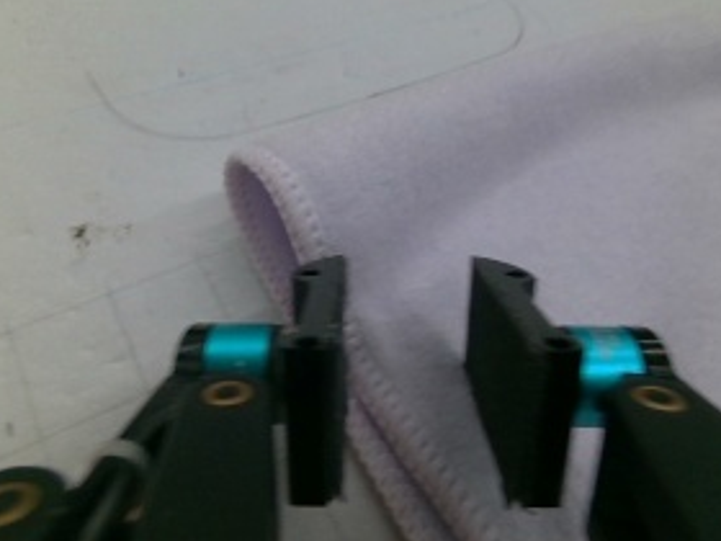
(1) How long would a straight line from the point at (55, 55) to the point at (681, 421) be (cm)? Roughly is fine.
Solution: 17
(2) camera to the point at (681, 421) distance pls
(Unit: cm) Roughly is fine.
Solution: 6
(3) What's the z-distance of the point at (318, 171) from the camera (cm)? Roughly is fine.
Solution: 10
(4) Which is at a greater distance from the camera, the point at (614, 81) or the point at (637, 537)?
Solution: point at (614, 81)
